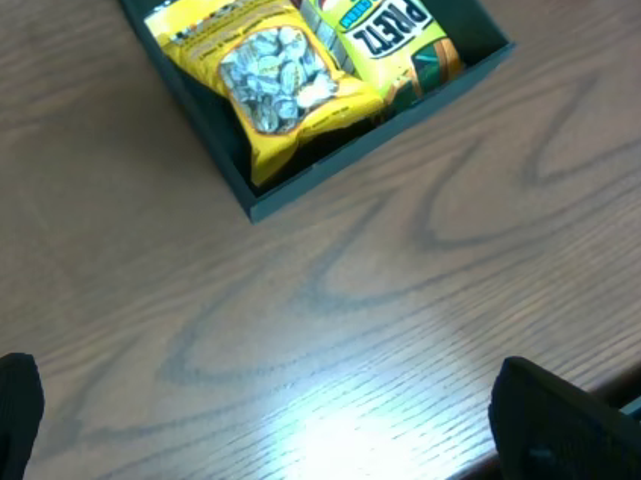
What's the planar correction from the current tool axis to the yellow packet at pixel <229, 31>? left by 2.3 cm, up by 3.1 cm
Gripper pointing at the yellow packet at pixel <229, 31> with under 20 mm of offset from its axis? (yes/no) no
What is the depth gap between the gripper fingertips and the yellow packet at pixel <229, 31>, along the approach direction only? 30.6 cm
